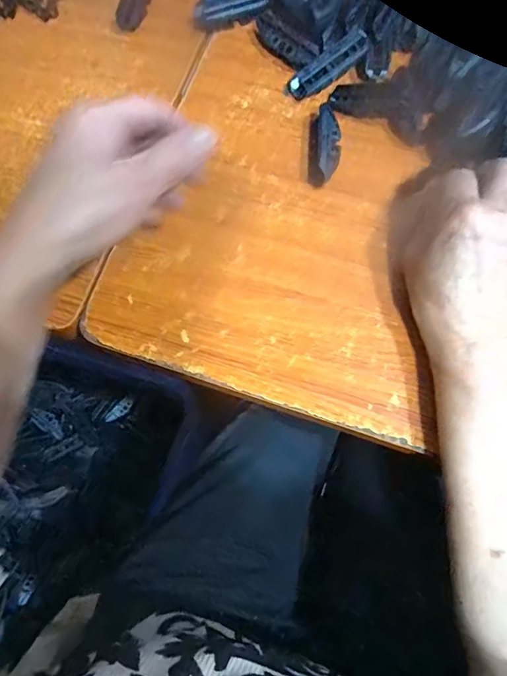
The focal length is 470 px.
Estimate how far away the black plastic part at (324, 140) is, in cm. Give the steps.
Endpoints: (323, 103), (323, 186)
Real span ≈ 6.7 cm
Apparent span = 186 − 103 = 83 px
Distance from the camera = focal length × real span / apparent span = 470 × 6.7 / 83 = 37.9 cm
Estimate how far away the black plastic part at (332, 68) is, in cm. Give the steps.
Endpoints: (291, 96), (367, 37)
Real span ≈ 8.2 cm
Apparent span = √((367 − 291)² + (96 − 37)²) = 96 px
Distance from the camera = focal length × real span / apparent span = 470 × 8.2 / 96 = 40.1 cm
